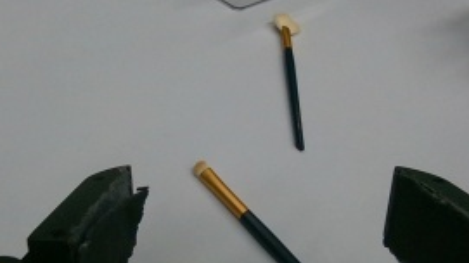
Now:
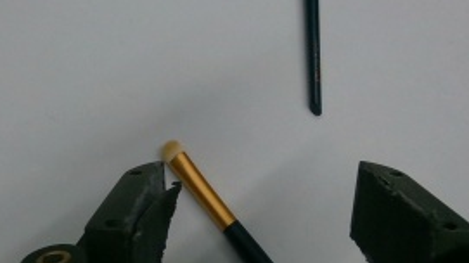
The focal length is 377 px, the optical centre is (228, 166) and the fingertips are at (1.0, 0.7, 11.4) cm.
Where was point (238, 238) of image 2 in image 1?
[253, 225]
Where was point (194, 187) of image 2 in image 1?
[217, 188]
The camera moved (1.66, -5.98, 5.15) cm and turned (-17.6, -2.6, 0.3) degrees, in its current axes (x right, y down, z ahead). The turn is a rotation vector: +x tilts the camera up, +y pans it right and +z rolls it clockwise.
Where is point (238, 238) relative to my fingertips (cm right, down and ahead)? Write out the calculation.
Same point in image 1: (253, 225)
Lens distortion: small
Without the rotation = (253, 225) rotated by (17.6, 2.6, -0.3) degrees = (270, 108)
Disparity in y = 108 - 238 = -130 px
Pixels from centre = 108 - 166 = -58 px
Depth = (focal length · move down - pixels from centre · move ahead) / disparity = (377 · (-5.98) - (-58) · 5.15) / (-130) = (-2254.46 - (-298.7)) / (-130) = -1955.76 / (-130) = 15.0 cm
Right of the camera = (x - centre x) · depth / focal length = (238 - 228) · 15.0 / 377 = 0.4 cm
Down from the camera = (y - centre y) · depth / focal length = (238 - 166) · 15.0 / 377 = 2.9 cm
Offset = (right, down, depth) - fingertips = (0.4, 2.9, 15.0) - (1.0, 0.7, 11.4) = (-0.6, 2.2, 3.6) cm
Is that point where the fingertips would close? no
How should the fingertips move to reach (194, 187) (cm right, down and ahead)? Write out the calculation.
Same point in image 1: (217, 188)
Lens distortion: small
Without the rotation = (217, 188) rotated by (17.6, 2.6, -0.3) degrees = (234, 70)
Disparity in y = 70 - 187 = -117 px
Pixels from centre = 70 - 166 = -96 px
Depth = (focal length · move down - pixels from centre · move ahead) / disparity = (377 · (-5.98) - (-96) · 5.15) / (-117) = (-2254.46 - (-494.4)) / (-117) = -1760.06 / (-117) = 15.0 cm
Right of the camera = (x - centre x) · depth / focal length = (194 - 228) · 15.0 / 377 = -1.4 cm
Down from the camera = (y - centre y) · depth / focal length = (187 - 166) · 15.0 / 377 = 0.8 cm
Offset = (right, down, depth) - fingertips = (-1.4, 0.8, 15.0) - (1.0, 0.7, 11.4) = (-2.4, 0.1, 3.6) cm
Is that point where the fingertips would close? no
